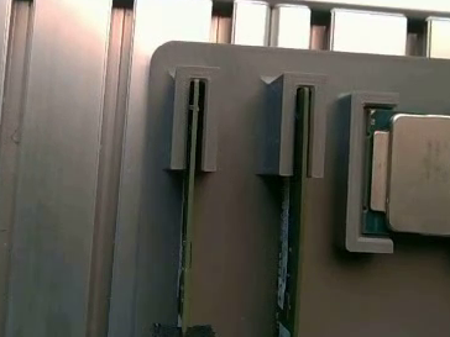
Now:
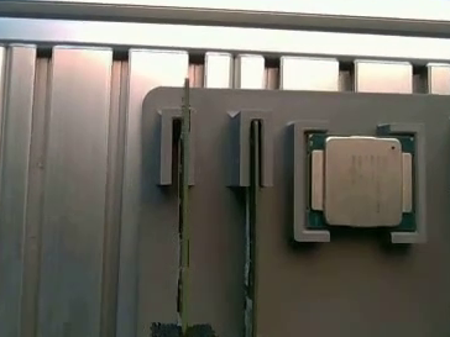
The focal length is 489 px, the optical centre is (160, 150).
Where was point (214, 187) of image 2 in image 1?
[240, 175]
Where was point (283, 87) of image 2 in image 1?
[335, 48]
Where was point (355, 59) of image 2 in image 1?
[429, 16]
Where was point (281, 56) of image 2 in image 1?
[332, 8]
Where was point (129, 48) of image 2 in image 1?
out of view
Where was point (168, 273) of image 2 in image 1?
[176, 285]
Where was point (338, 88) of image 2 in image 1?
[405, 52]
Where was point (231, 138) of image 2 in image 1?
[267, 112]
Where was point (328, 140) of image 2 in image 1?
[396, 118]
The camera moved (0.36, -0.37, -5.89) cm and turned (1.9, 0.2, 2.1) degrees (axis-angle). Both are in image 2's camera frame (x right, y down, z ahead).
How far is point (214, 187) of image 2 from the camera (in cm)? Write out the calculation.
Match in image 1: (240, 175)
Lens distortion: small
With the camera's turn undone = (240, 175) rotated by (-1.9, -0.2, -2.1) degrees = (240, 188)
Disparity in x = 240 - 214 = 26 px
Pixels from centre = 240 - 160 = 80 px
Depth = (focal length · move right - pixels from centre · move ahead) / disparity = (489 · 0.36 - 80 · (-5.89)) / 26 = (176.04 - (-471.2)) / 26 = 647.24 / 26 = 24.9 cm
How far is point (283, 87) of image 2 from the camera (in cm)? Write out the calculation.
Match in image 1: (335, 48)
Lens distortion: small
With the camera's turn undone = (335, 48) rotated by (-1.9, -0.2, -2.1) degrees = (328, 59)
Disparity in x = 328 - 283 = 45 px
Pixels from centre = 328 - 160 = 168 px
Depth = (focal length · move right - pixels from centre · move ahead) / disparity = (489 · 0.36 - 168 · (-5.89)) / 45 = (176.04 - (-989.52)) / 45 = 1165.56 / 45 = 25.9 cm
